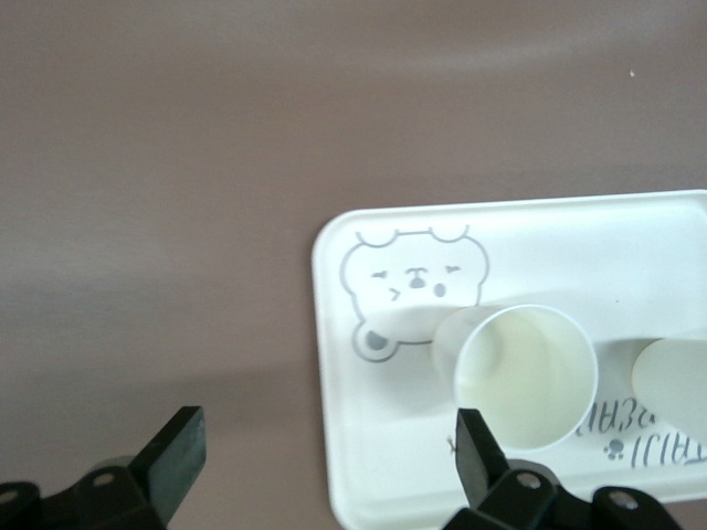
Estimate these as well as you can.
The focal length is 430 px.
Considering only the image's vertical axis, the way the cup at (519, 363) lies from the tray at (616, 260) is down.
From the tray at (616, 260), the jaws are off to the left as seen in the photo.
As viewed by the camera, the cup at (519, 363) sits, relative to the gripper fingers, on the right.
